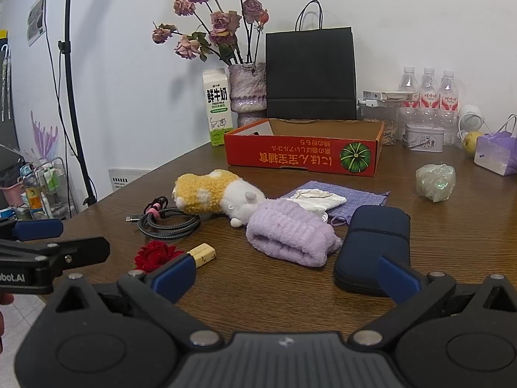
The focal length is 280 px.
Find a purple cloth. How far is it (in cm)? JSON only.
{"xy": [283, 230], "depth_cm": 27.4}
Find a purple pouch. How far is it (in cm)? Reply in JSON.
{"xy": [499, 153], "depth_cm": 47.6}
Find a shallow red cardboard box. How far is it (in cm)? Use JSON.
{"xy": [320, 146], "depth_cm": 51.1}
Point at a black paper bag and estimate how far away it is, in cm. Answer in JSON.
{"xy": [310, 67], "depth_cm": 69.2}
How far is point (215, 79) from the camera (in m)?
0.74
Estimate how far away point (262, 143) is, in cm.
55.4
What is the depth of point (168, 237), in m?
0.32
